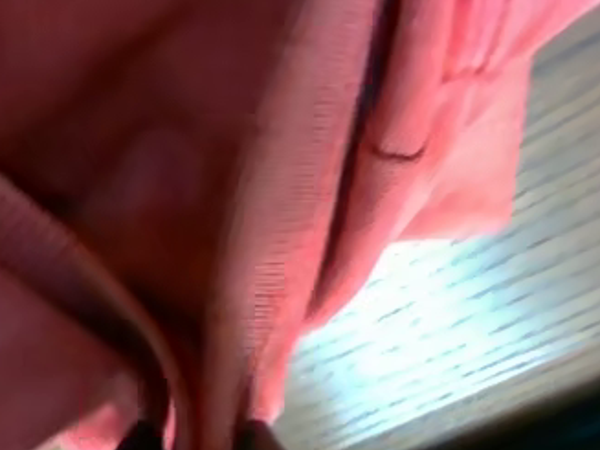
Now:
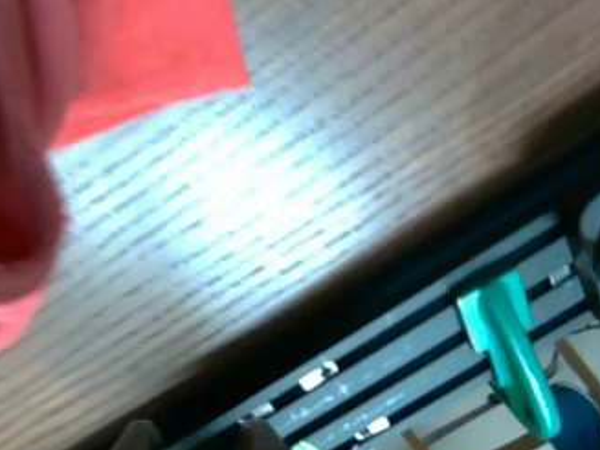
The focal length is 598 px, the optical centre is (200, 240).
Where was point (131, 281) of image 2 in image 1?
[311, 397]
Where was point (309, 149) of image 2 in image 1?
[536, 284]
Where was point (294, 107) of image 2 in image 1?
[536, 240]
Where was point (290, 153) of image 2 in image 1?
[515, 286]
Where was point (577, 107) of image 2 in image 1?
out of view
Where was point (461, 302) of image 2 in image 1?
out of view
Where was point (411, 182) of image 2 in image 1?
out of view
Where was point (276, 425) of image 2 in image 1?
out of view
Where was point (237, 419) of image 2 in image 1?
out of view
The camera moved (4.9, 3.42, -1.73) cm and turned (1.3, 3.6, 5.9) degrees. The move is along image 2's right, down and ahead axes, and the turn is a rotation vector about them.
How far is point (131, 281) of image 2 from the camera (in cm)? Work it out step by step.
Same point in image 1: (311, 397)
Lens distortion: small
With the camera's turn undone = (311, 397) rotated by (-1.3, -3.6, -5.9) degrees = (289, 400)
Disparity in x = 289 − 131 = 158 px
Pixels from centre = 289 − 200 = 89 px
Depth = (focal length × move right − pixels from centre × move ahead) ÷ disparity = (598 × 4.9 − 89 × (-1.73)) ÷ 158 = (2930.2 − (-153.97)) ÷ 158 = 3084.17 ÷ 158 = 19.5 cm
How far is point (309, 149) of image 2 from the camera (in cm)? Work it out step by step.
Same point in image 1: (536, 284)
Lens distortion: small
With the camera's turn undone = (536, 284) rotated by (-1.3, -3.6, -5.9) degrees = (492, 264)
Disparity in x = 492 − 309 = 183 px
Pixels from centre = 492 − 200 = 292 px
Depth = (focal length × move right − pixels from centre × move ahead) ÷ disparity = (598 × 4.9 − 292 × (-1.73)) ÷ 183 = (2930.2 − (-505.16)) ÷ 183 = 3435.36 ÷ 183 = 18.8 cm
